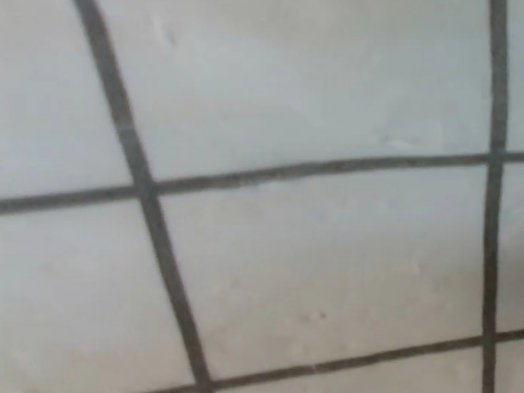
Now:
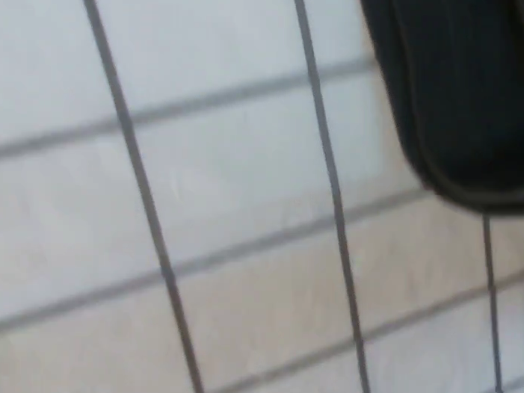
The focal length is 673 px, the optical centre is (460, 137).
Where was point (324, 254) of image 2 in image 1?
[441, 217]
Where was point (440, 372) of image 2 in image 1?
out of view
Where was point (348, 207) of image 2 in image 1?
[510, 135]
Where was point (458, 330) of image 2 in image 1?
out of view
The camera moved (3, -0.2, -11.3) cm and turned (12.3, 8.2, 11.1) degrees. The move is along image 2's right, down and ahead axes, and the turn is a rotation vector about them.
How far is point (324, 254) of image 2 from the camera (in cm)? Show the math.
Match in image 1: (441, 217)
Lens distortion: small
Corrected for the turn = (441, 217) rotated by (-12.3, -8.2, -11.1) degrees = (372, 383)
Disparity in y = 383 - 254 = 129 px
Pixels from centre = 383 - 137 = 246 px
Depth = (focal length * move down - pixels from centre * move ahead) / disparity = (673 * (-0.2) - 246 * (-11.3)) / 129 = (-134.6 - (-2779.8)) / 129 = 2645.2 / 129 = 20.5 cm
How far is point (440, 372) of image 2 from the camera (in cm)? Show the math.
Match in image 1: out of view, so can't triangulate
Estimated depth ≈ 23.9 cm
